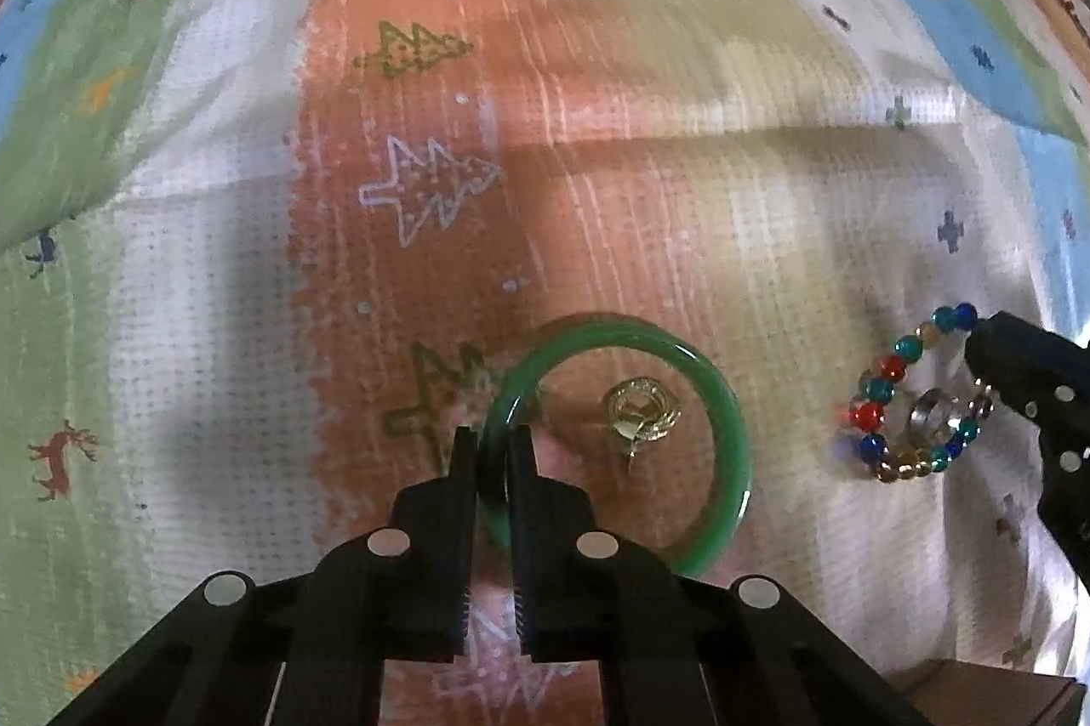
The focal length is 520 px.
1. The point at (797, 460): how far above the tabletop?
0.000 m
